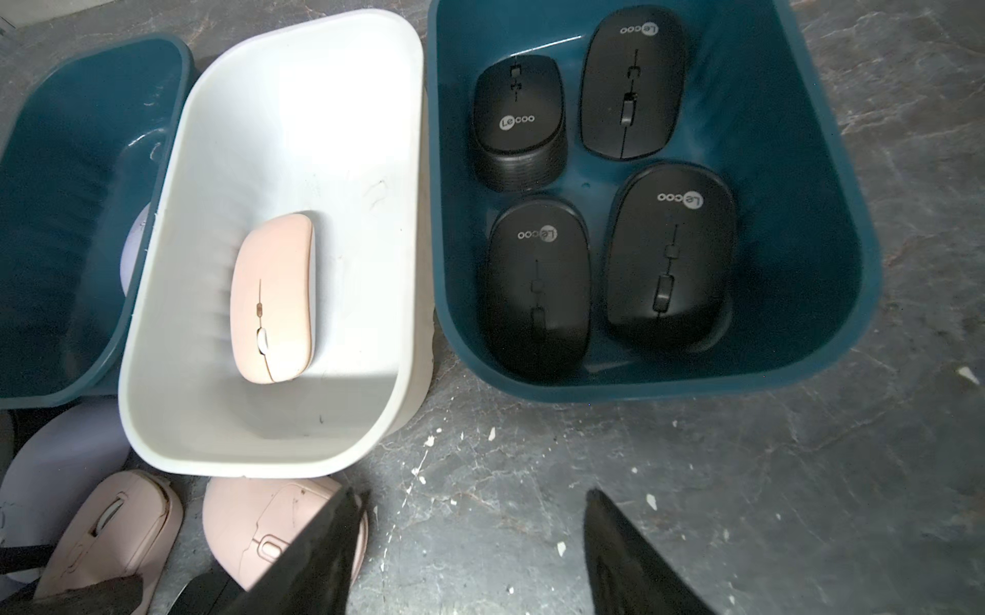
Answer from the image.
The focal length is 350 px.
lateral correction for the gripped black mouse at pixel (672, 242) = Right.
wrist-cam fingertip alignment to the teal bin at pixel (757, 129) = 13.6 centimetres to the right, 8.5 centimetres up.
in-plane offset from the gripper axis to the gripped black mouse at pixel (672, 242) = 9.6 centimetres to the right, 3.9 centimetres up.
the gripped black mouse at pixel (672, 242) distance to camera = 17.0 centimetres.
